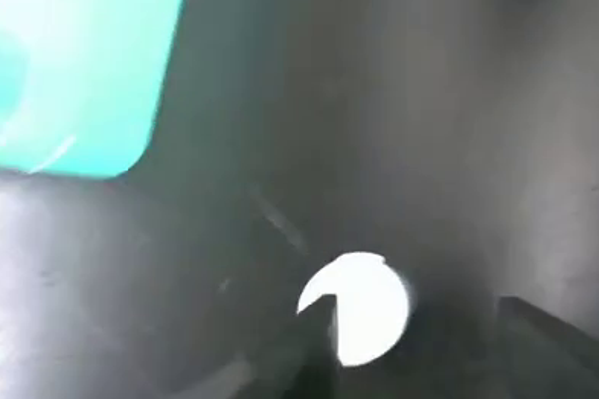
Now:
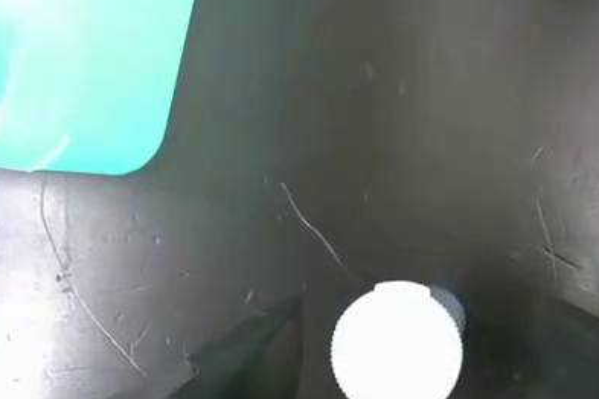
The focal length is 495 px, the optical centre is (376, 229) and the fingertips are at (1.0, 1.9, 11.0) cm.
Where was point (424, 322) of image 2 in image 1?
[378, 289]
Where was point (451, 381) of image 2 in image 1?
[394, 340]
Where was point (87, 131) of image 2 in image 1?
[83, 136]
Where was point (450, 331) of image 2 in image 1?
[399, 298]
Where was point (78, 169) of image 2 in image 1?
[71, 171]
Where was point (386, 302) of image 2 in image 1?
[348, 270]
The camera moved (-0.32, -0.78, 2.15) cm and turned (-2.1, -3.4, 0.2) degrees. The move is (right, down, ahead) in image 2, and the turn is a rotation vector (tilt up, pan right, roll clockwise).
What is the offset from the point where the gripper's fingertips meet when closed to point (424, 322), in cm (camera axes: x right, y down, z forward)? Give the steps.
Same point in image 1: (378, 289)
Lens distortion: small
Without the rotation = (378, 289) rotated by (2.1, 3.4, -0.2) degrees = (408, 271)
Disparity in y = 271 - 322 = -51 px
Pixels from centre = 271 - 229 = 42 px
Depth = (focal length * move down - pixels from centre * move ahead) / disparity = (495 * (-0.78) - 42 * 2.15) / (-51) = (-386.1 - 90.3) / (-51) = -476.4 / (-51) = 9.3 cm
Right of the camera = (x - centre x) * depth / focal length = (424 - 376) * 9.3 / 495 = 0.9 cm
Down from the camera = (y - centre y) * depth / focal length = (322 - 229) * 9.3 / 495 = 1.7 cm
Offset = (right, down, depth) - fingertips = (0.9, 1.7, 9.3) - (1.0, 1.9, 11.0) = (-0.1, -0.2, -1.7) cm
Between the fingers? yes
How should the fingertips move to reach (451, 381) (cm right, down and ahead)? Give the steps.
Same point in image 1: (394, 340)
Lens distortion: small
Without the rotation = (394, 340) rotated by (2.1, 3.4, -0.2) degrees = (424, 321)
Disparity in y = 321 - 381 = -60 px
Pixels from centre = 321 - 229 = 92 px
Depth = (focal length * move down - pixels from centre * move ahead) / disparity = (495 * (-0.78) - 92 * 2.15) / (-60) = (-386.1 - 197.8) / (-60) = -583.9 / (-60) = 9.7 cm
Right of the camera = (x - centre x) * depth / focal length = (451 - 376) * 9.7 / 495 = 1.5 cm
Down from the camera = (y - centre y) * depth / focal length = (381 - 229) * 9.7 / 495 = 3.0 cm
Offset = (right, down, depth) - fingertips = (1.5, 3.0, 9.7) - (1.0, 1.9, 11.0) = (0.5, 1.1, -1.3) cm
Between the fingers? yes
